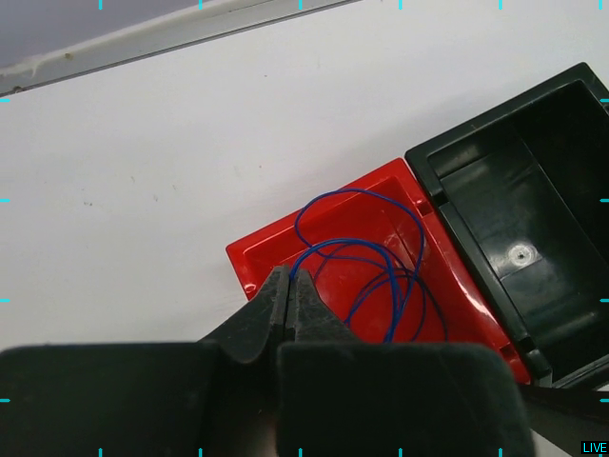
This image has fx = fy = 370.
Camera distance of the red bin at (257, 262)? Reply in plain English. 9.1 in or so.
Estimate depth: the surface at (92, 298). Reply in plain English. I'd estimate 12.4 in.
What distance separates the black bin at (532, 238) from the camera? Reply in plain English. 10.8 in or so.
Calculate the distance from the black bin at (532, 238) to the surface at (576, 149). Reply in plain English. They're about 2.7 in apart.
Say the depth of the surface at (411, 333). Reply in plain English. It's 10.8 in away.
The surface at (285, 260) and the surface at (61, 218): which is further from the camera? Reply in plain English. The surface at (61, 218) is further.
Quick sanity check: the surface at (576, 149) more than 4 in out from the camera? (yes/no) Yes
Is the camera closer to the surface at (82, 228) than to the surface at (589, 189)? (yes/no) No
